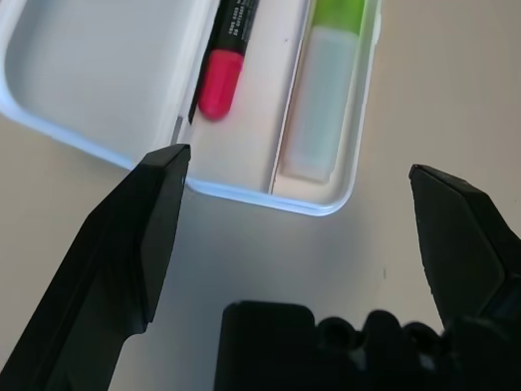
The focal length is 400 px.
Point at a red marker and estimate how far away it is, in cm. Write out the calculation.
Location: (237, 17)
Endpoints: (217, 14), (252, 23)
Size in pixels = sqrt((252 - 217)^2 + (23 - 14)^2) = 36 px
Actual size ≈ 1.9 cm
Depth = focal length * actual size / size in pixels = 400 * 1.9 / 36 = 21.1 cm
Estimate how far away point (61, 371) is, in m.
0.06
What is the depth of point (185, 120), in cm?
19.5
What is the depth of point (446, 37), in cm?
21.3
